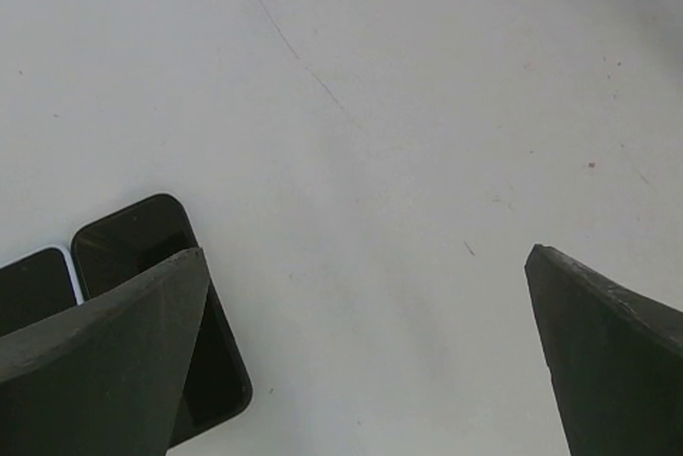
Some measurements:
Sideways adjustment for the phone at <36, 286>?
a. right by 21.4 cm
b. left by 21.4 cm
b.
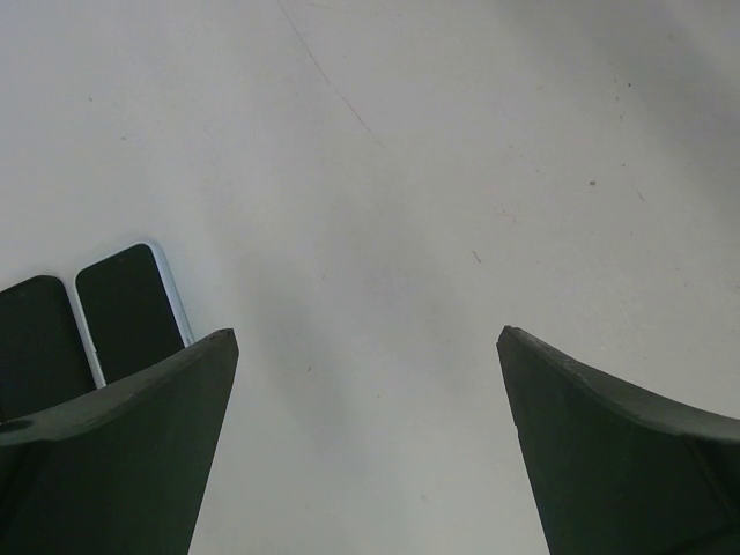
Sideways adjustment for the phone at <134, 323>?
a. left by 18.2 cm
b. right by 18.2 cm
a.
